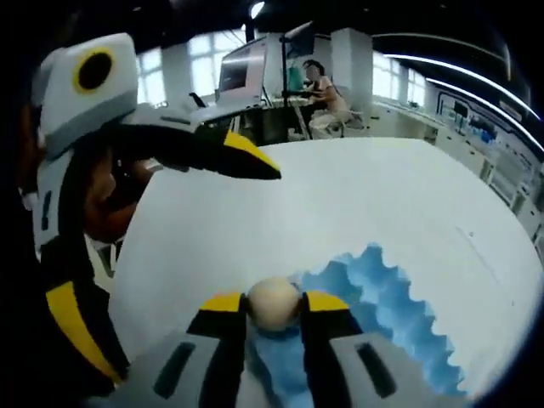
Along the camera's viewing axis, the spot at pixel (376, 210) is 28.8 cm out.
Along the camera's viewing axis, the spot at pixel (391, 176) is 35.7 cm out.
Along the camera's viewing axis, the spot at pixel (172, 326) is 20.8 cm out.
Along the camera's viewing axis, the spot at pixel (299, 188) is 44.9 cm out.
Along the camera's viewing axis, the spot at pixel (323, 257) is 25.0 cm out.
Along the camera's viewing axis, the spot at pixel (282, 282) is 11.6 cm out.
